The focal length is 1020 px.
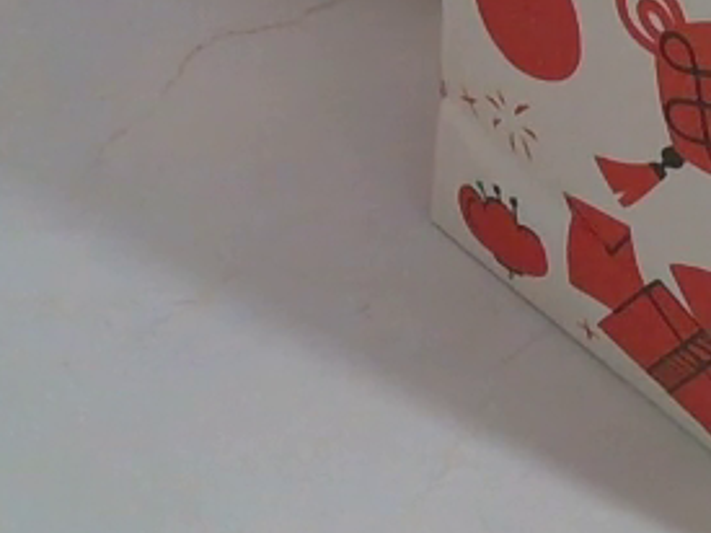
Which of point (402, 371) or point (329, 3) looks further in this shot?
point (329, 3)

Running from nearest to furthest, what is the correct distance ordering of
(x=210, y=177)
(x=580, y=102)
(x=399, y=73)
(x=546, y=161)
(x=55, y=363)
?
(x=580, y=102) < (x=546, y=161) < (x=55, y=363) < (x=210, y=177) < (x=399, y=73)

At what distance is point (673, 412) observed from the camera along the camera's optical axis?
0.891ft

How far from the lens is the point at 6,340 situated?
0.981 ft

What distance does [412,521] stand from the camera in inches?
10.41

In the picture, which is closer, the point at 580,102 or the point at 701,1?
the point at 701,1

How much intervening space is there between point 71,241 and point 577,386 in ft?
0.520

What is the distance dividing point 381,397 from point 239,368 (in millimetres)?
41

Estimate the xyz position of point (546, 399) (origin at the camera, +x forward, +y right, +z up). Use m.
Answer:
(0.285, 0.054, -0.038)

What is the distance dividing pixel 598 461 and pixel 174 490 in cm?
11.3

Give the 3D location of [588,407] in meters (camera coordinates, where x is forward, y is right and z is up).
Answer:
(0.283, 0.066, -0.040)

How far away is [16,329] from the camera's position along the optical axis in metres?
0.301

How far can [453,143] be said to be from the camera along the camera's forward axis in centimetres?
28.6

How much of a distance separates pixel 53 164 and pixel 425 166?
120 millimetres

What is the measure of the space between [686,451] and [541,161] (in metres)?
0.092

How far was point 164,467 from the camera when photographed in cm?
27.5

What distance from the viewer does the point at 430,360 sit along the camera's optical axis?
0.293m

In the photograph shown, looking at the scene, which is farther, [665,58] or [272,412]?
[272,412]

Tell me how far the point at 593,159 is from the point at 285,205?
0.404ft

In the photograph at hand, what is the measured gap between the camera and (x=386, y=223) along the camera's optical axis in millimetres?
323

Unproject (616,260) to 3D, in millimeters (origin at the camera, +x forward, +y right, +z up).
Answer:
(249, 65, 2)

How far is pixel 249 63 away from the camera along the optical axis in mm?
367

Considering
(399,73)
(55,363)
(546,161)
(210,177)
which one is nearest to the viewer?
(546,161)
